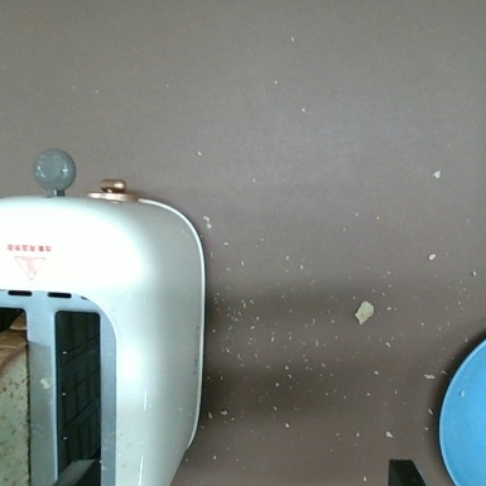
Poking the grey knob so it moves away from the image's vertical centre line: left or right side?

right

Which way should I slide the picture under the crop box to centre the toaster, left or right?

right

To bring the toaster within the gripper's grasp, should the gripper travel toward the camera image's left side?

yes

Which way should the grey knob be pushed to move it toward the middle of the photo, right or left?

right

